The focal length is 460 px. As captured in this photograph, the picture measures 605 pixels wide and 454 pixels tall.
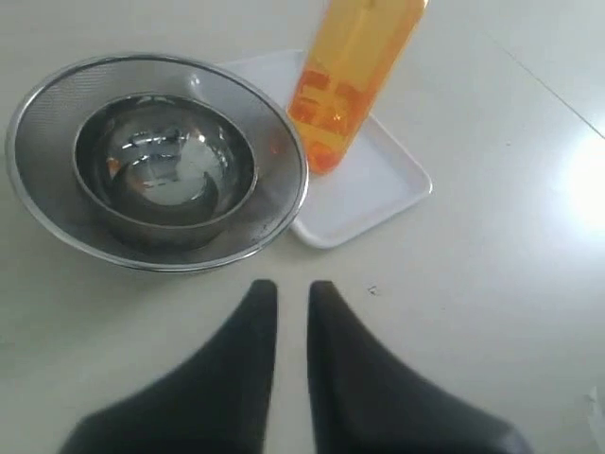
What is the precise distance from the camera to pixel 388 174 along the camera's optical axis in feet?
1.691

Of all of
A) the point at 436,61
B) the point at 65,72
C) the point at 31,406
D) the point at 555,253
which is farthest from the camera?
the point at 436,61

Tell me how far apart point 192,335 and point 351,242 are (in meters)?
0.172

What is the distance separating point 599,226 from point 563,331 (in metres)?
0.180

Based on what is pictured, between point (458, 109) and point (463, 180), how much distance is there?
0.438 feet

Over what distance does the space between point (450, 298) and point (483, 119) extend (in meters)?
0.300

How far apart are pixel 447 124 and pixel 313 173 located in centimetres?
22.3

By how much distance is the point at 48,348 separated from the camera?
0.324 m

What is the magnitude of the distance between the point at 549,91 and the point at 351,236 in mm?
484

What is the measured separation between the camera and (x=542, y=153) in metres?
0.621

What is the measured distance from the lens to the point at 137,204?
1.262 ft

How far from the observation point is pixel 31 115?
0.354 meters

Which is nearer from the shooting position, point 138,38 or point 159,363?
point 159,363

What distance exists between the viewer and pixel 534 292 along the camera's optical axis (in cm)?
47.1

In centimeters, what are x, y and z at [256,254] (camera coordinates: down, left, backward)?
(4.4, 3.9, -41.5)

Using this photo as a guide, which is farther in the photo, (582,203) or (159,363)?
(582,203)

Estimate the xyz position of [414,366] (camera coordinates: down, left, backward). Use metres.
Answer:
(0.132, -0.094, -0.386)

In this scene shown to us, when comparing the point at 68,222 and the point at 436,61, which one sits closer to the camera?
the point at 68,222

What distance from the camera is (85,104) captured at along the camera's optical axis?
392 millimetres

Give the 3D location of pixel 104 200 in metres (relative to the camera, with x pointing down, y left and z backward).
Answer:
(-0.005, 0.153, -0.366)

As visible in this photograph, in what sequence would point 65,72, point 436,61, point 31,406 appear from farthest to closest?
point 436,61, point 65,72, point 31,406

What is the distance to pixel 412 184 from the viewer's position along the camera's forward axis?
1.692 feet

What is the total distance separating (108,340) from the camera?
1.107 ft
